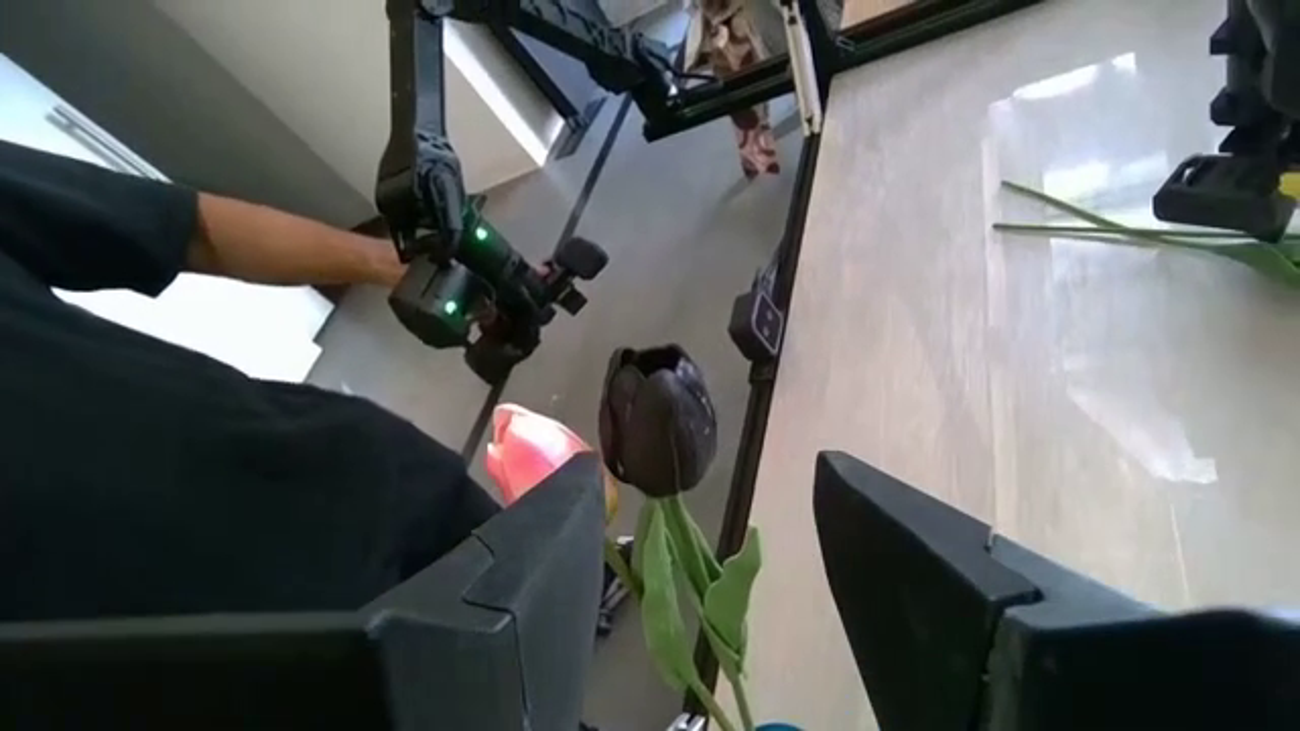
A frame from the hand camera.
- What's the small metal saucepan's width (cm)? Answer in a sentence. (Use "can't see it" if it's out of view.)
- can't see it
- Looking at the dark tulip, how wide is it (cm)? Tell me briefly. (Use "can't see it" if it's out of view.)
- Something like 3.4 centimetres.
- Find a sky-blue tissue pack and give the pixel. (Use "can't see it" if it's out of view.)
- can't see it
